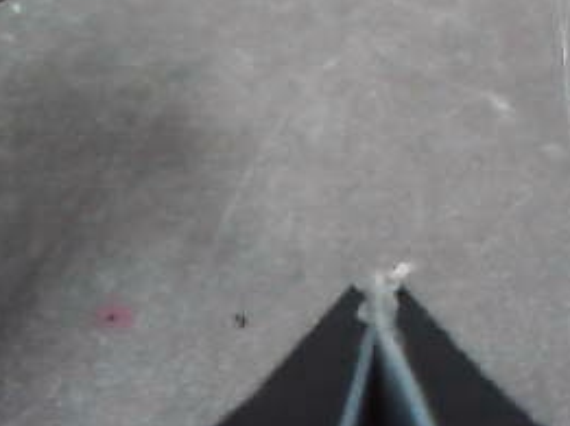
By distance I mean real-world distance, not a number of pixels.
How far is pixel x=481, y=119 from pixel x=479, y=90? Reply in plain English.
Answer:
Approximately 0.8 in.
Is pixel x=247, y=296 less than 6 in out from the lens?
Answer:
no
Distance of pixel x=75, y=147 from the lens? Reply in plain English.
Answer:
Pixel x=75, y=147 sits about 14.4 in away.
